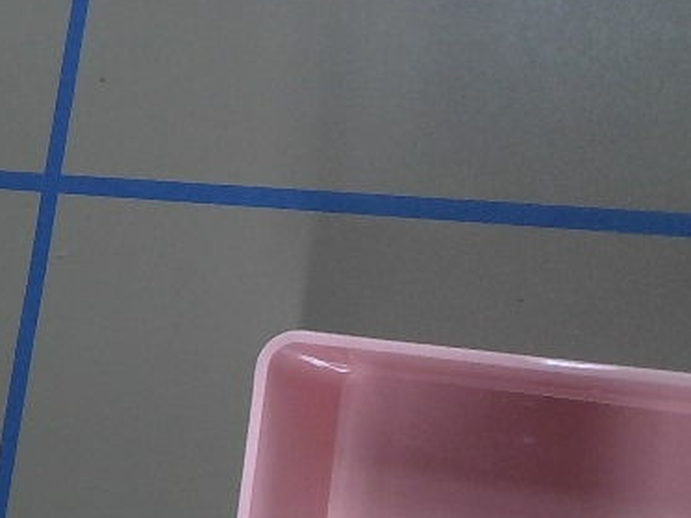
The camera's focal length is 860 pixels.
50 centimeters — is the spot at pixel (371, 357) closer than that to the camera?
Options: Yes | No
Yes
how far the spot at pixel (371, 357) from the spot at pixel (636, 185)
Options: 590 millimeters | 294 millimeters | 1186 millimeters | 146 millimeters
146 millimeters
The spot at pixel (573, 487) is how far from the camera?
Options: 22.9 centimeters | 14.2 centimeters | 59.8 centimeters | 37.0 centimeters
37.0 centimeters
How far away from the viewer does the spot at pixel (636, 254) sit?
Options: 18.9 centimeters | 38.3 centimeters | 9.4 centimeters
38.3 centimeters
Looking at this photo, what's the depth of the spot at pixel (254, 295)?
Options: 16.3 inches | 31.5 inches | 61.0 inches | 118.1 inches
16.3 inches
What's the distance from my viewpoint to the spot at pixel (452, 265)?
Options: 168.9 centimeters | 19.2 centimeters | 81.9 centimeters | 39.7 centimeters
39.7 centimeters
